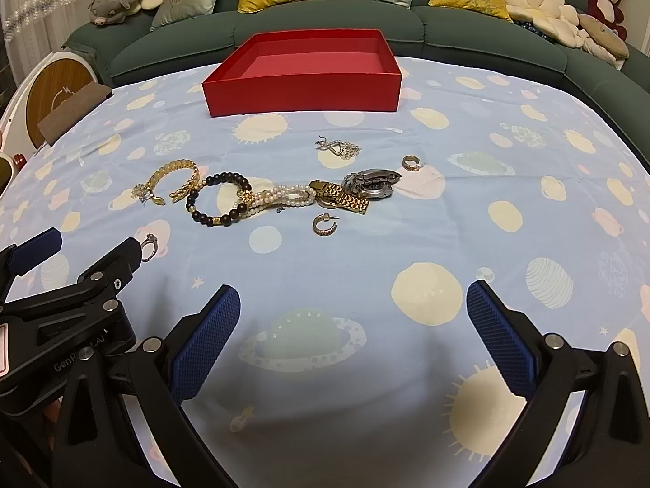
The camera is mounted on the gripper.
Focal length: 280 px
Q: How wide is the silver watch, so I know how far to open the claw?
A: It measures about 2.6 centimetres.
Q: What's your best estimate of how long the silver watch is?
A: I'd say 4.6 centimetres.
